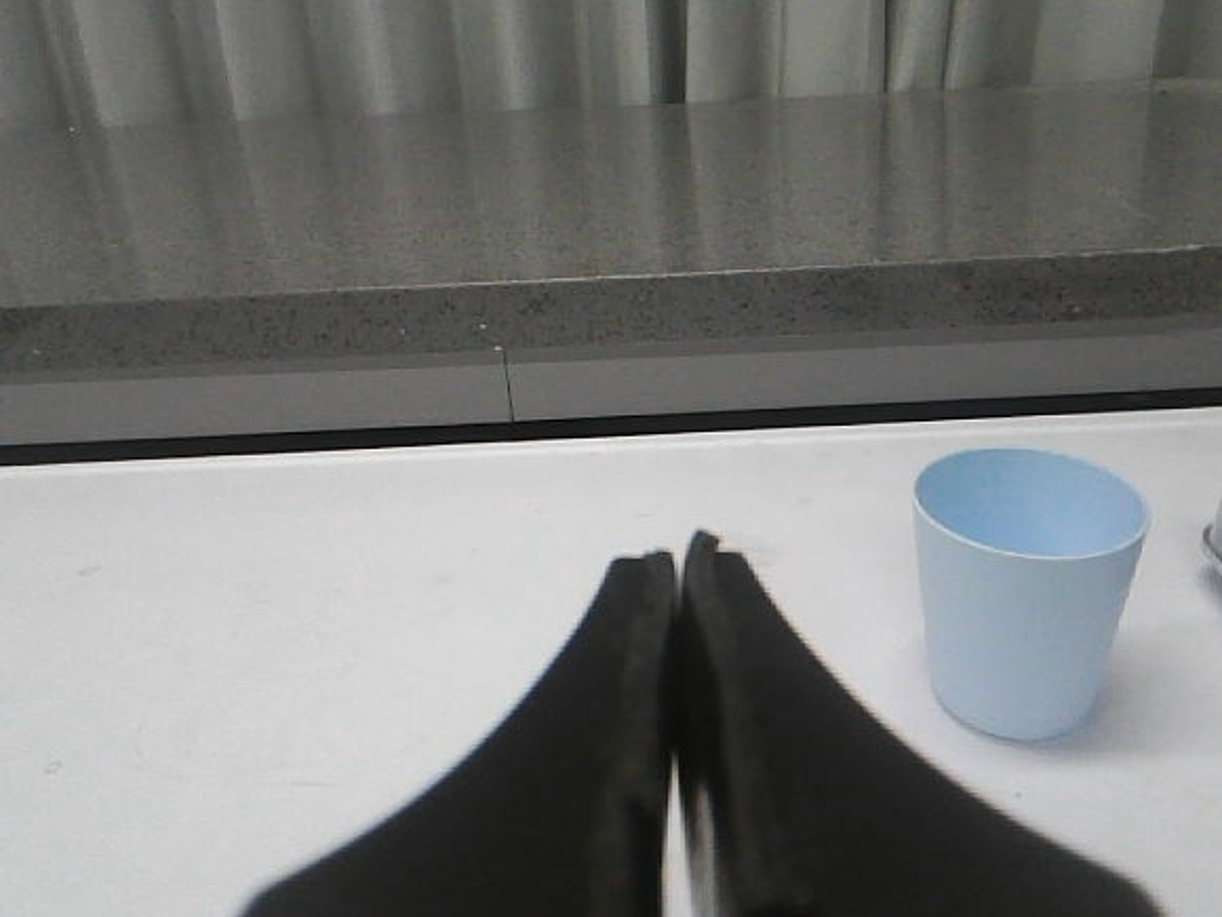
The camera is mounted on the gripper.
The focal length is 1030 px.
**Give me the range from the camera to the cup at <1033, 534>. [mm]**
390 mm, roughly.

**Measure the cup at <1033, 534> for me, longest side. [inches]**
My estimate is 4.0 in.

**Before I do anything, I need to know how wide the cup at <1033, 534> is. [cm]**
That'd be about 6.4 cm.

